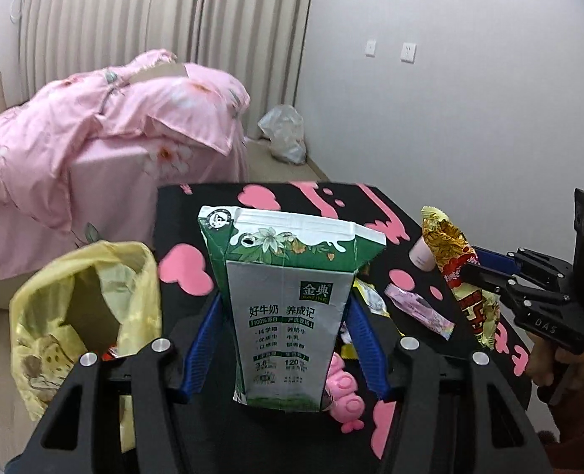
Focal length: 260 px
true distance point [69, 146] to the flattened green-and-silver milk carton at [285, 300] - 55.6cm
depth order point [389, 97] vs the yellow trash bag at [75, 300] - farther - Point [389, 97]
the black-and-pink desk at [369, 199] depth (from camera) - 57.8cm
distance from camera to the flattened green-and-silver milk carton at [285, 300] - 10.9cm
nearer to lens (point [346, 248] / point [149, 243]) - Point [346, 248]
point [69, 146] depth value - 35.5cm
greater camera distance (point [342, 147], point [133, 183]) - Point [342, 147]
